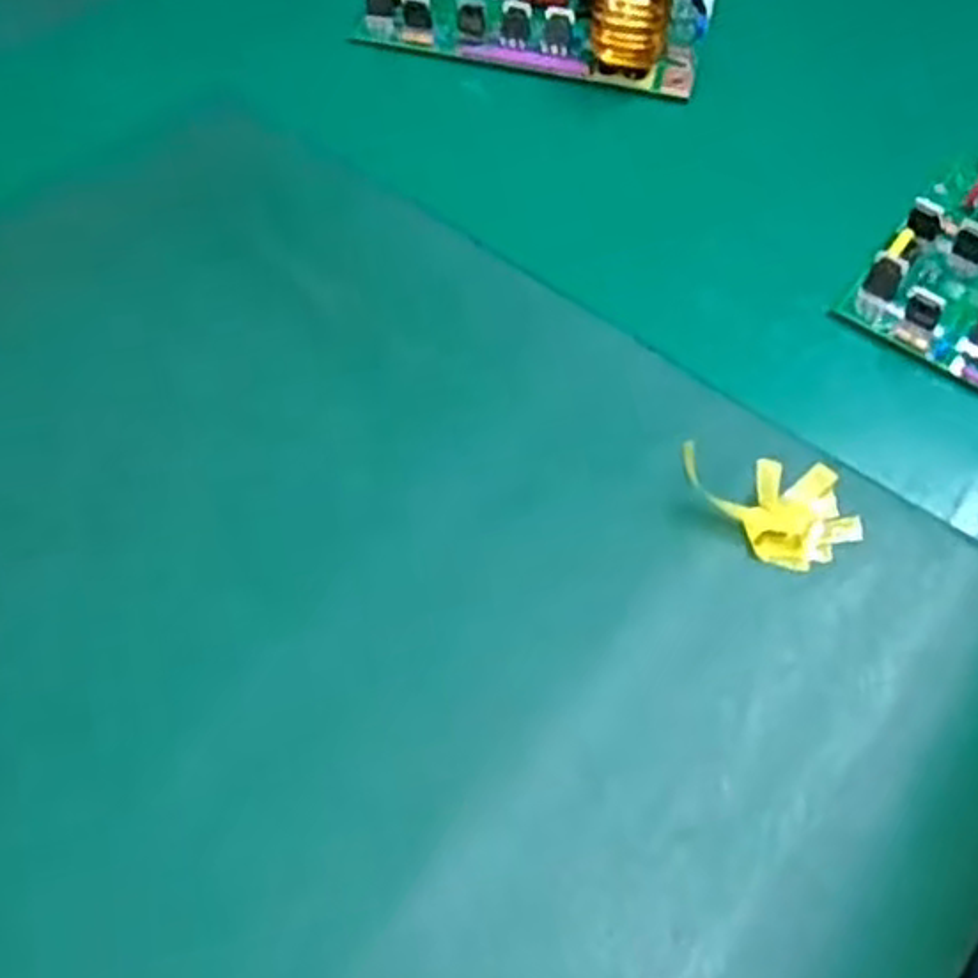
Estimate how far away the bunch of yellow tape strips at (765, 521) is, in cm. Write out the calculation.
Edge pixels: (695, 493), (862, 520)
True size: about 6.9 cm
Apparent size = sqrt((862 - 695)^2 + (520 - 493)^2) = 169 px
Focal length: about 1160 px
Depth = focal length * true size / apparent size = 1160 * 6.9 / 169 = 47.4 cm
